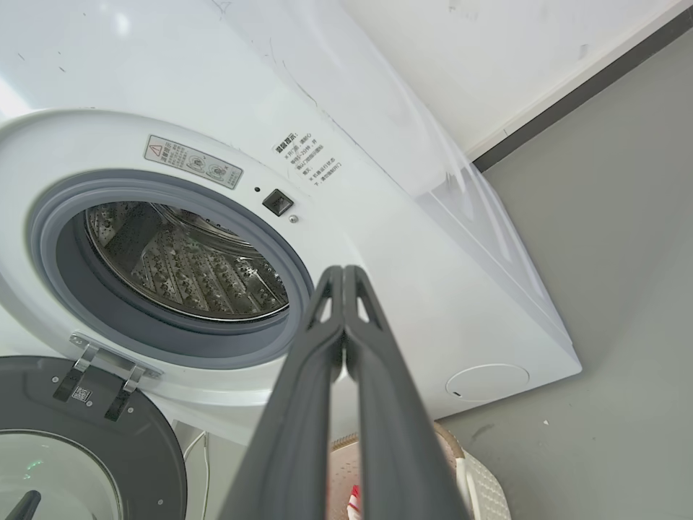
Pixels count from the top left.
Distance from camera: which is greater, the surface at <678, 488> or the surface at <81, 336>? -> The surface at <81, 336> is farther.
Can you tell me whether the surface at <342, 96> or the surface at <529, 261> is closer to the camera? -> The nearer one is the surface at <342, 96>.
Judging from the image, how far is the surface at <81, 336> from the surface at <678, 488>? -> Best guess: 78.1 cm.
Has the surface at <156, 121> got more than 60 cm of space between it and the camera? True or false? -> false
Report the depth value at the surface at <393, 35>. -> Approximately 73.4 cm.
How far is the surface at <190, 257> from me, looking through this camera? -> Depth: 75.1 cm.
